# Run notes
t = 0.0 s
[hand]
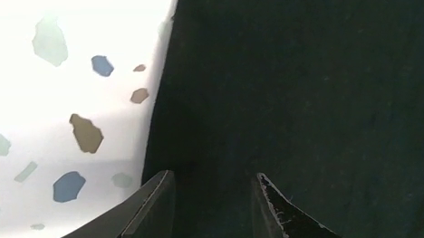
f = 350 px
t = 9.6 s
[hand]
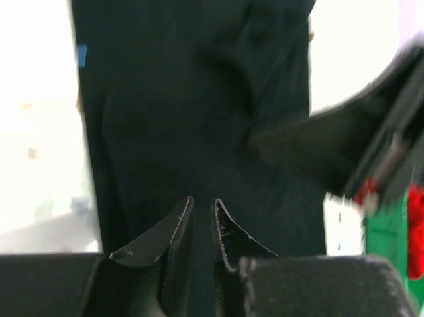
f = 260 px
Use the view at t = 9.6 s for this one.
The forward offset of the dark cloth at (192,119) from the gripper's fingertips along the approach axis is seven centimetres.
